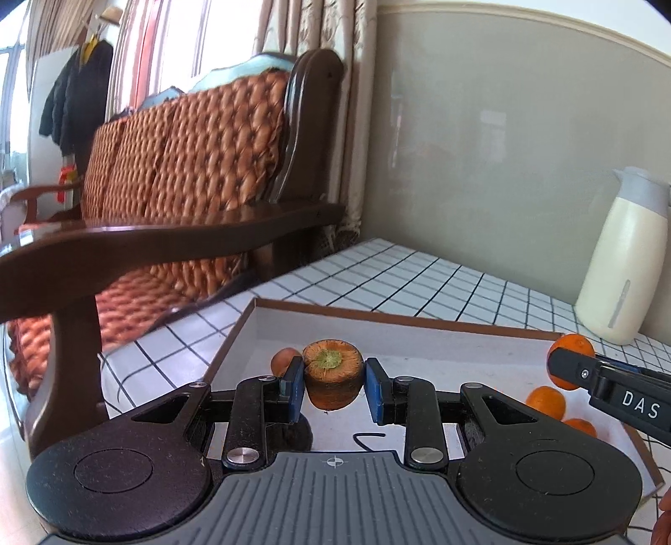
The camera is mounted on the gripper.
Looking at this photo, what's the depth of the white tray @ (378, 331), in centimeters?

Roughly 28.4 centimeters from the viewpoint.

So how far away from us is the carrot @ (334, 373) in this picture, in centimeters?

The carrot @ (334, 373) sits about 13.5 centimeters away.

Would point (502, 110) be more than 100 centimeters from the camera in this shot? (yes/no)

No

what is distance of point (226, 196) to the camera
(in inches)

The depth is 23.2 inches.

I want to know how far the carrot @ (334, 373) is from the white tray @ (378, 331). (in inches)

6.1 inches or so.

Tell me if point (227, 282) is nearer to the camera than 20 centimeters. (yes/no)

No

